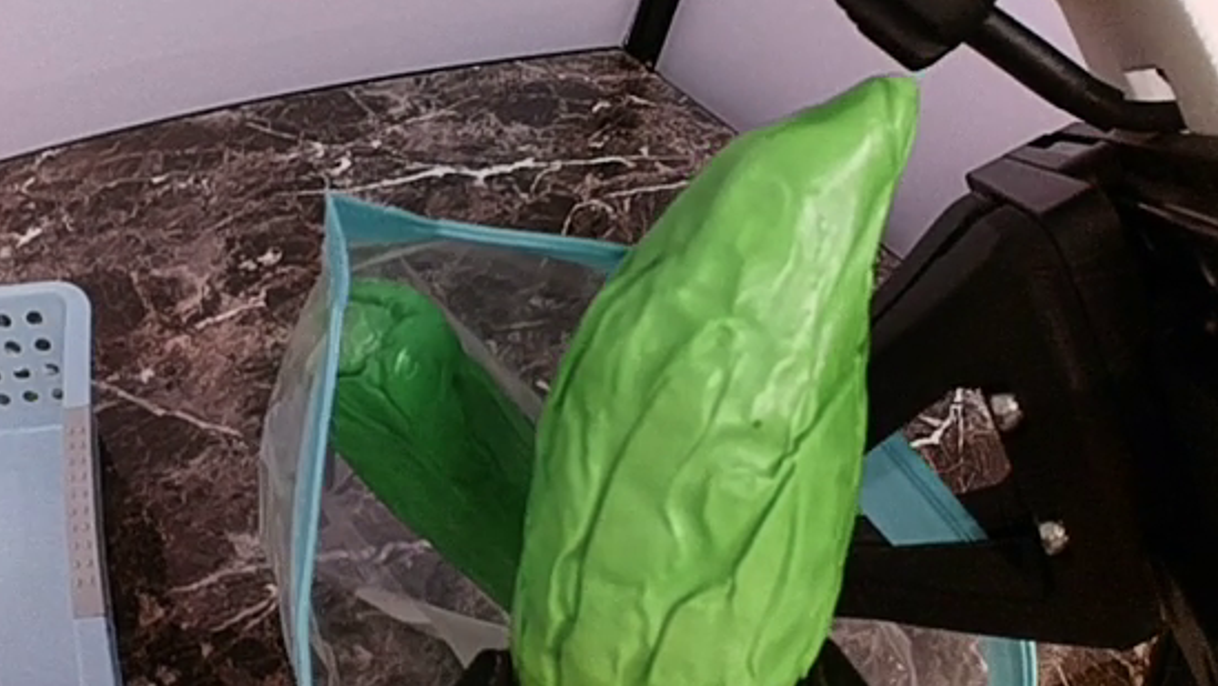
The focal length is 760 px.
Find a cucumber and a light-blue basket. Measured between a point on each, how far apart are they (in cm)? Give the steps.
Cucumber: at (699, 440), depth ≈ 7.3 cm
Light-blue basket: at (9, 416), depth ≈ 26.0 cm
Gap in the image plane ≈ 29.6 cm
Depth gap = 26.0 − 7.3 = 18.7 cm
Total distance = √(gap in the image plane² + depth gap²) = √(29.6² + 18.7²) = 35.0 cm
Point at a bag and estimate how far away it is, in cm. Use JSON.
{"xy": [384, 622], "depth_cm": 27.7}
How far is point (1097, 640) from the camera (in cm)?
8.9
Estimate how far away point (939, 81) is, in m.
0.62
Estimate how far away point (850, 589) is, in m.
0.11
